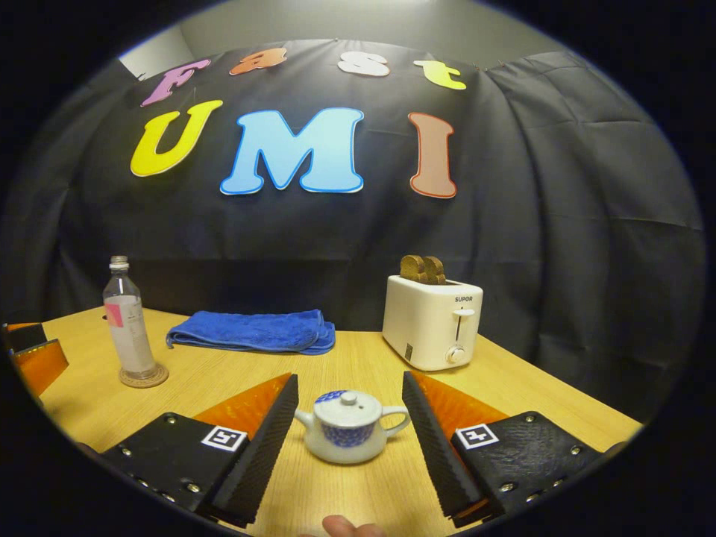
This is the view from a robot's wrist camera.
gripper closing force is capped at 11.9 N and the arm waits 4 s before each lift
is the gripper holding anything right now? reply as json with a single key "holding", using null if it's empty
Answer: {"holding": null}
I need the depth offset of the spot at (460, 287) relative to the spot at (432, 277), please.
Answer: -6 centimetres.
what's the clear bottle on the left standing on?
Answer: a round brown coaster
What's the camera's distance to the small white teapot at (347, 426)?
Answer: 15 centimetres.
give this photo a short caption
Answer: robot gripper at a breakfast table
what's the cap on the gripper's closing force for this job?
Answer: the closing force is capped at 11.9 N.
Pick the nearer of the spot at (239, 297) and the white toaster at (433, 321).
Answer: The white toaster at (433, 321).
